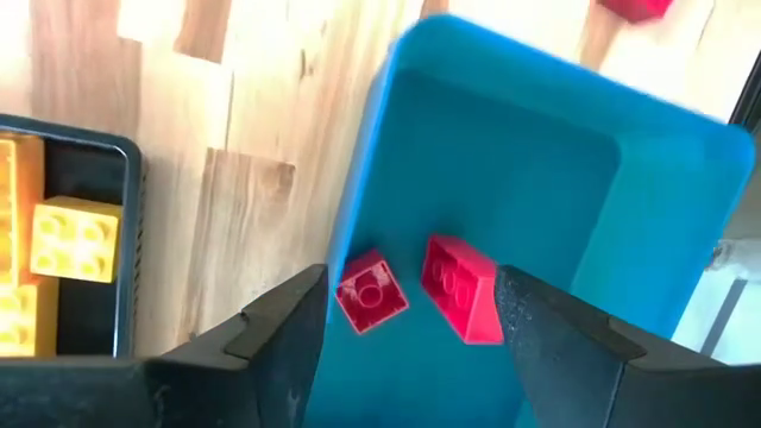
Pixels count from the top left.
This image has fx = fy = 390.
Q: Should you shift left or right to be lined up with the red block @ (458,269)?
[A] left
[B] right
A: B
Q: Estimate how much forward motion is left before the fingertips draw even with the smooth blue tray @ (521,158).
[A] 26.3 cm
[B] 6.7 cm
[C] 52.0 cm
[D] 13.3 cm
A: D
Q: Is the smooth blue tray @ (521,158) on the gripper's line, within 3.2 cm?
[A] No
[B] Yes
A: A
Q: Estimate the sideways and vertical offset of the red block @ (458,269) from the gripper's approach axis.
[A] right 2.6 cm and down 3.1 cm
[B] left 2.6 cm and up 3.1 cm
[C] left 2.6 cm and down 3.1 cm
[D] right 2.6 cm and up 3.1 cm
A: A
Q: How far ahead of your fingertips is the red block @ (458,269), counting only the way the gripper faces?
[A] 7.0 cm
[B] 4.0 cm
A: A
